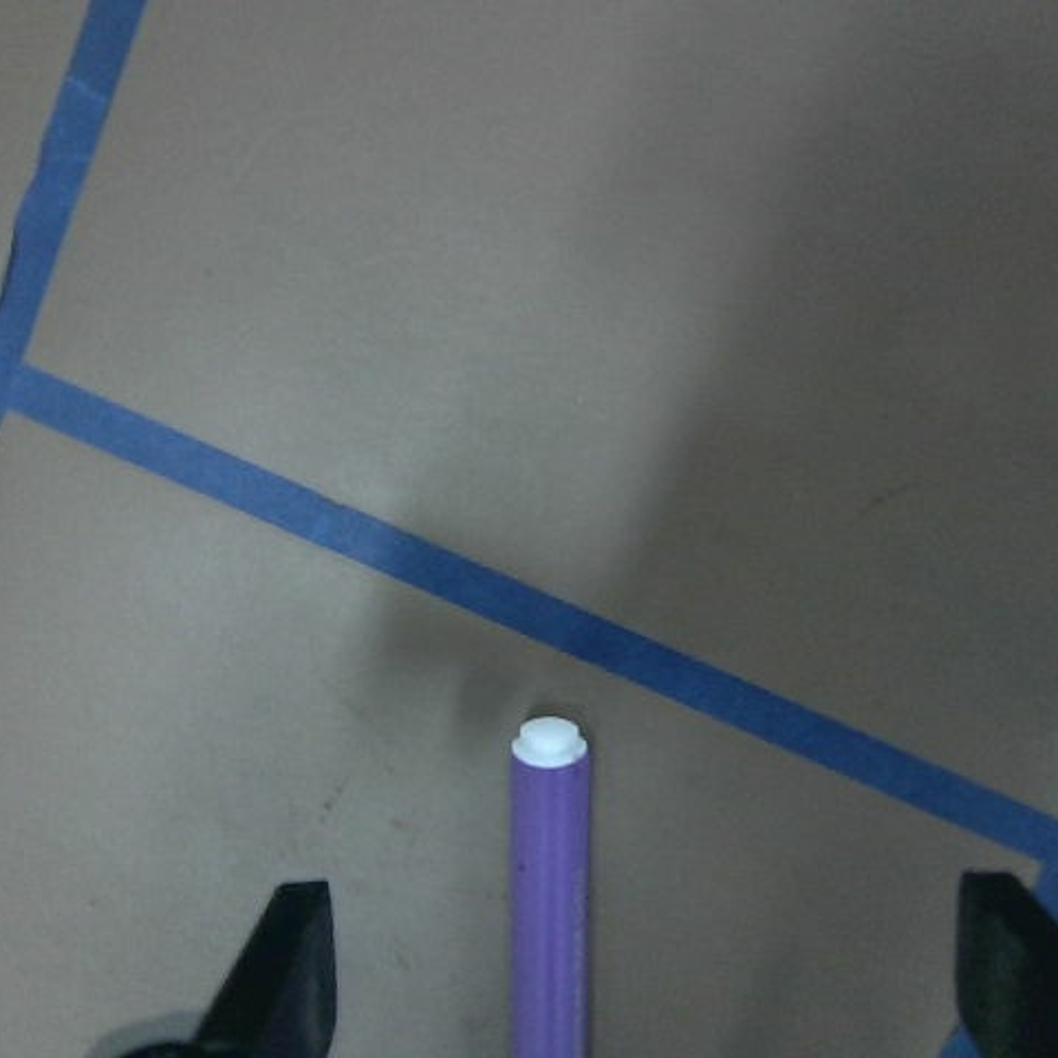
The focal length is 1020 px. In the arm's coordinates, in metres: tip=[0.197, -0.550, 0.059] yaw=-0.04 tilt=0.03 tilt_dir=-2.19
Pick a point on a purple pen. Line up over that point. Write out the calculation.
Purple pen: pixel (554, 904)
Going straight down, the gripper lands at: (624, 773)
Offset right in the image ~ -0.015 m
Offset up in the image ~ -0.023 m
Image right, in the arm's axes = (cos(yaw), sin(yaw)) = (cos(-0.04), sin(-0.04)) = (0.999, -0.040)
Image up, in the arm's axes = (-sin(yaw), cos(yaw)) = (0.040, 0.999)
Move = offset right * image right + offset up * image up = -0.015 * (0.999, -0.040) + (-0.023) * (0.040, 0.999) = (-0.016, -0.022) m
Target = tip + move = (0.197, -0.550) + (-0.016, -0.022) = (0.181, -0.572) m
Length of the move = sqrt((-0.016)**2 + (-0.022)**2) = 0.027 m
Lined up before moving (within 0.02 m)? 0.027 >= 0.02, so no
